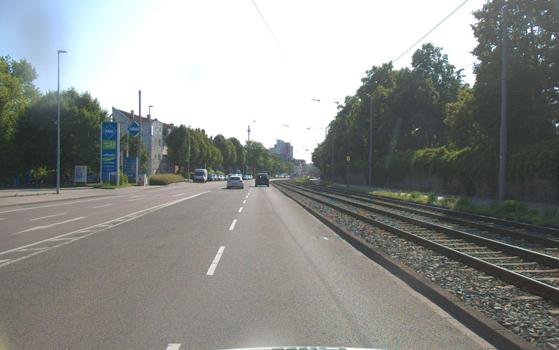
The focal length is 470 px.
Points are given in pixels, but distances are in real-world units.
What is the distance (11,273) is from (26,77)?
6618cm

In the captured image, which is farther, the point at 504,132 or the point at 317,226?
the point at 504,132

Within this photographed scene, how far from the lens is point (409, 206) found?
24.7 metres

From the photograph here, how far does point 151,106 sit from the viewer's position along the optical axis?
6300cm

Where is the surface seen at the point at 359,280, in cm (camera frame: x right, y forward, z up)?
(114, 711, -155)

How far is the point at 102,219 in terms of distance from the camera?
634 inches

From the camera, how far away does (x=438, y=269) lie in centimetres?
743

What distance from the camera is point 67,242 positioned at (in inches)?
411

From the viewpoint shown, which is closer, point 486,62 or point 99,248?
point 99,248

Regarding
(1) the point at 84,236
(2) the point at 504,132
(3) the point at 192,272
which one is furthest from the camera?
(2) the point at 504,132

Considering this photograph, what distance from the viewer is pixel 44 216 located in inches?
674

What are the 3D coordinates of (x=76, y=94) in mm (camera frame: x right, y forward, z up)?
(-27707, 62812, 9946)

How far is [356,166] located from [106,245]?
5877 cm

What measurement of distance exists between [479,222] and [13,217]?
17.1 m

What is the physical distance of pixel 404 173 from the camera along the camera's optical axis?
46.3m

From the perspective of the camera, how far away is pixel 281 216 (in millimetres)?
17684

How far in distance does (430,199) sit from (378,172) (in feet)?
98.1

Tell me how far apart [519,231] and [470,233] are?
123 cm

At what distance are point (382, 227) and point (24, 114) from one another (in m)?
62.3

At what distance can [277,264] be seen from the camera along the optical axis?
8180 millimetres

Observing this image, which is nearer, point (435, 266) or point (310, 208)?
point (435, 266)

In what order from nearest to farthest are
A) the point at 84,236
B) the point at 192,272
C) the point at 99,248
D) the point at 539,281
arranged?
1. the point at 539,281
2. the point at 192,272
3. the point at 99,248
4. the point at 84,236

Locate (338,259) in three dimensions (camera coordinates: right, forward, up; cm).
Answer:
(101, 866, -153)
